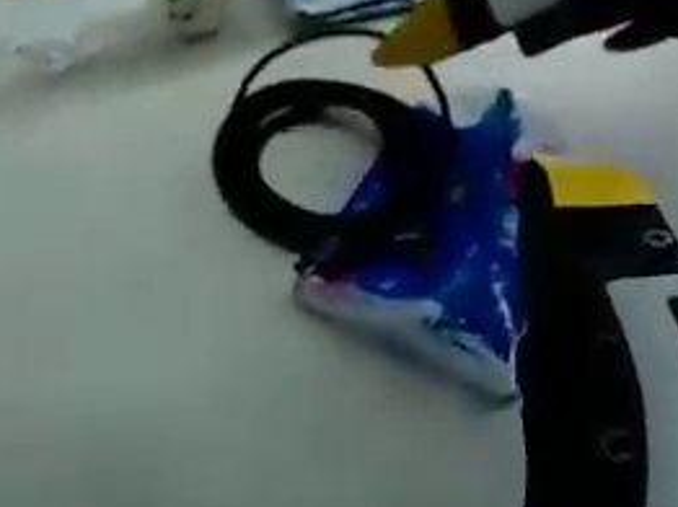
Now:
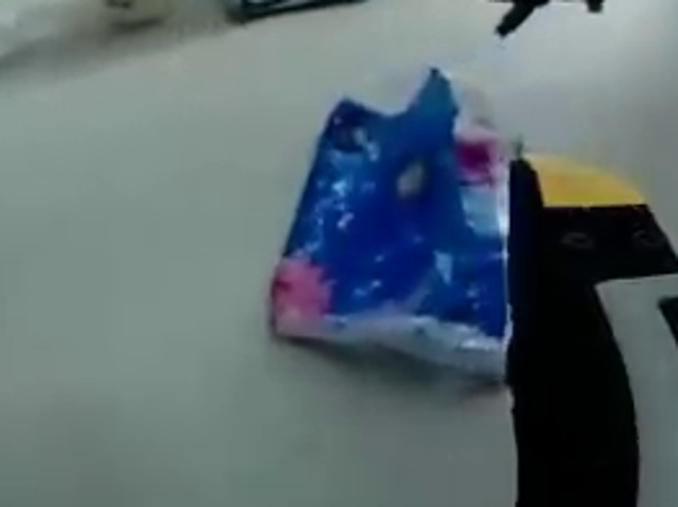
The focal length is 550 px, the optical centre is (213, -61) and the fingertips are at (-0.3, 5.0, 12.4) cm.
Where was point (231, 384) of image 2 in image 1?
[264, 388]
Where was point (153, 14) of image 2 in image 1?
[211, 27]
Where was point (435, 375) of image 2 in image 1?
[468, 382]
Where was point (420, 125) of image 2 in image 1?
[481, 142]
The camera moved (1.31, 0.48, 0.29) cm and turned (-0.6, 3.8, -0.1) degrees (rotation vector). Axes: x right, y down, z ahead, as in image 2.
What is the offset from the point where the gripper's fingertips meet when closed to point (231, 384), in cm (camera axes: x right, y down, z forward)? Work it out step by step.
Same point in image 1: (264, 388)
Lens distortion: too large to triangulate
Estimated depth ≈ 14.9 cm
Right of the camera ≈ 0.7 cm
Down from the camera ≈ 15.9 cm
From the fingertips = (right, down, depth) − fingertips = (0.7, 15.9, 14.9) − (-0.3, 5.0, 12.4) = (1.0, 10.9, 2.5) cm
Is that point where the fingertips would close? no
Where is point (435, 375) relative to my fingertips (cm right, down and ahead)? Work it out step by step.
Same point in image 1: (468, 382)
Lens distortion: too large to triangulate
Estimated depth ≈ 14.7 cm
Right of the camera ≈ 8.5 cm
Down from the camera ≈ 16.6 cm
From the fingertips = (right, down, depth) − fingertips = (8.5, 16.6, 14.7) − (-0.3, 5.0, 12.4) = (8.8, 11.6, 2.3) cm
Is that point where the fingertips would close? no
